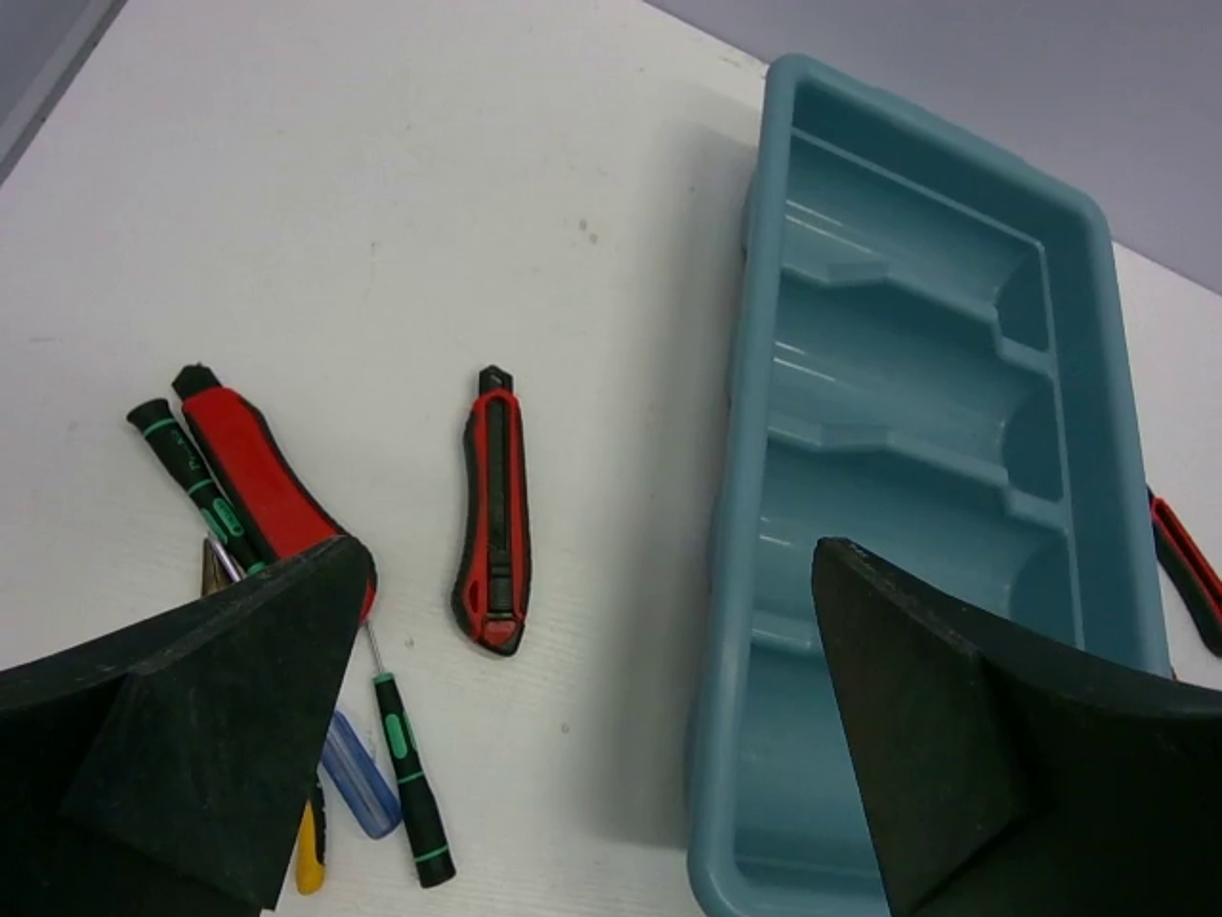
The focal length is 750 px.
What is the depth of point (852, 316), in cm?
50.1
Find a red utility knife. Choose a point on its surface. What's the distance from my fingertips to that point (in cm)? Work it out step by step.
Where the fingertips would meet: pixel (586, 550), depth ≈ 14.9 cm
Red utility knife: pixel (493, 574), depth ≈ 38.0 cm
Ahead = object depth - fingertip depth = 38.0 - 14.9 = 23.1 cm
Right of the fingertips ≈ -5.6 cm
Down from the fingertips ≈ 3.7 cm
Total distance = √(ahead² + right² + down²) = √(23.1² + (-5.6)² + 3.7²) = 24.1 cm
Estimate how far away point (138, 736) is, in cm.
7.9
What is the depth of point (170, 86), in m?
0.422
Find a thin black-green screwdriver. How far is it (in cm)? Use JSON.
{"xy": [422, 820], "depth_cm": 34.0}
